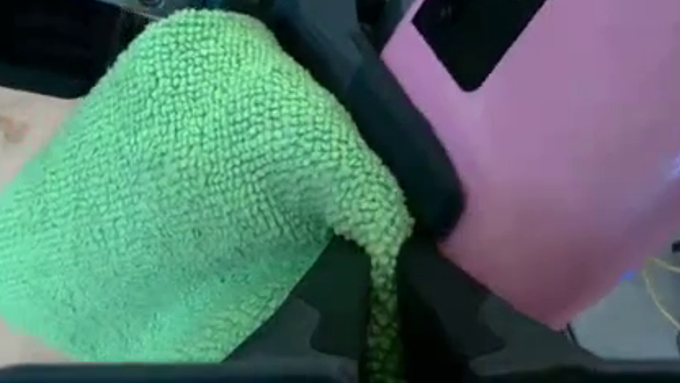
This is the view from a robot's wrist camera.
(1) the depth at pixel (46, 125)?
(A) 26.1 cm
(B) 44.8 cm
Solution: (B)
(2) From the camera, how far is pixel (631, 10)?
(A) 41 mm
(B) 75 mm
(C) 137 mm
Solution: (B)
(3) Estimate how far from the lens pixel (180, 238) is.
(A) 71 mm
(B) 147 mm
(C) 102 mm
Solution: (C)
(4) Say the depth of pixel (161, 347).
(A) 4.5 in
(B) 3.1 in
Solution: (A)
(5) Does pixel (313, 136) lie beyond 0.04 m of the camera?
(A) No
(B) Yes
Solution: (B)
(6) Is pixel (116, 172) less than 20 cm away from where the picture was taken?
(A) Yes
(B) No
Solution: (A)
